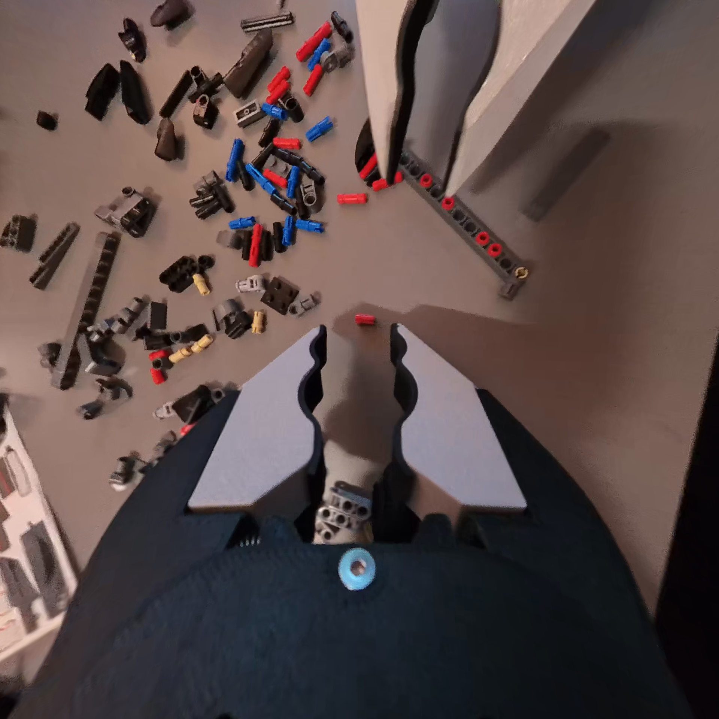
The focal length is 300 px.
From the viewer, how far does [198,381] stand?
6.99 inches

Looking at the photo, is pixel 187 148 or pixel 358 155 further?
pixel 187 148

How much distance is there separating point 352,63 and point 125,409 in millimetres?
240

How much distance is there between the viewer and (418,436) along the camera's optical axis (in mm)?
77

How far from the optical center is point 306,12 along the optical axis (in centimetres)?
17.1

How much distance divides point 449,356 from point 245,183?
148mm

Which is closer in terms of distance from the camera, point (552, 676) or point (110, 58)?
point (552, 676)

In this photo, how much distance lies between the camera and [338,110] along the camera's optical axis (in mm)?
166

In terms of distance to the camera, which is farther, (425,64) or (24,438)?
(24,438)

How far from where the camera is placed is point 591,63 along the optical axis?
14.2cm

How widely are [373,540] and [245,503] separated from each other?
0.116 m

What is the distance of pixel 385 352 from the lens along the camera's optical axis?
0.157m

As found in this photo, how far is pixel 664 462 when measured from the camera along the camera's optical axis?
0.132 m

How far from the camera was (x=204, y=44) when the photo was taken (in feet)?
0.602

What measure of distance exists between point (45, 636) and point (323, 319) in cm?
26.7

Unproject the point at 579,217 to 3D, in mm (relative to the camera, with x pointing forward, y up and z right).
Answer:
(141, 66, 103)

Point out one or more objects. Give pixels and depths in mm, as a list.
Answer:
- long dark grey beam [467, 225]: 147 mm
- grey table [498, 352]: 147 mm
- small loose red pin [365, 319]: 154 mm

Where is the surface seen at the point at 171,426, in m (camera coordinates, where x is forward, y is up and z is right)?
(0.180, -0.040, -0.112)
